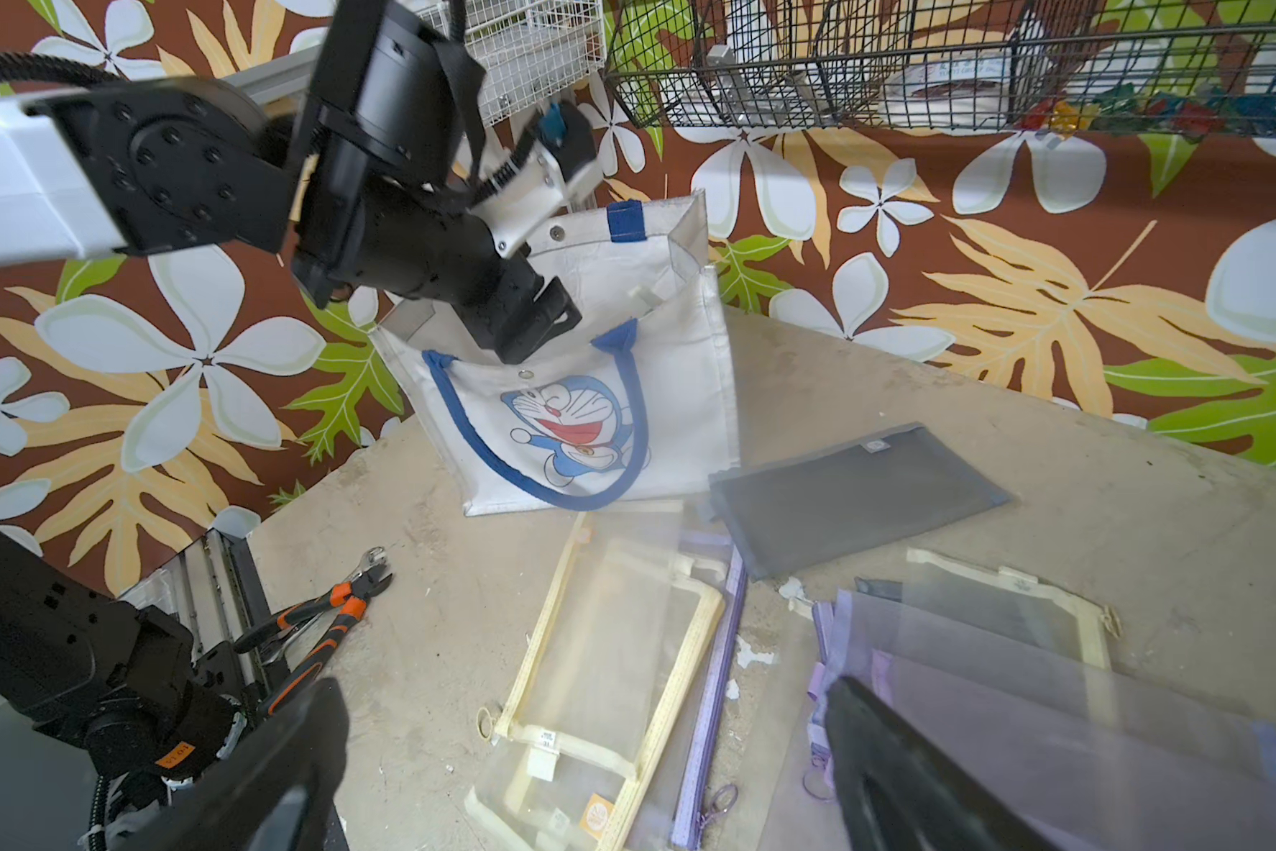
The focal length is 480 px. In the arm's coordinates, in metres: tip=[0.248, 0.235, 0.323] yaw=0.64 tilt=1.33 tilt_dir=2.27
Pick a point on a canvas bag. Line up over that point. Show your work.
Canvas bag: at (588, 426)
Where the gripper would land: below the image
Offset right in the image ≈ -0.045 m
Offset up in the image ≈ 0.319 m
Image right, in the arm's axes = (cos(yaw), sin(yaw)) = (cos(0.64), sin(0.64)) = (0.802, 0.597)
Image up, in the arm's axes = (-sin(yaw), cos(yaw)) = (-0.597, 0.802)
Move = offset right · image right + offset up · image up = -0.045 · (0.802, 0.597) + 0.319 · (-0.597, 0.802) = (-0.227, 0.229) m
Goal = tip + move = (0.248, 0.235) + (-0.227, 0.229) = (0.021, 0.464) m
Length of the move = √((-0.227)² + 0.229²) = 0.322 m
Lined up before the move (within 0.02 m)? 0.322 ≥ 0.02, so no
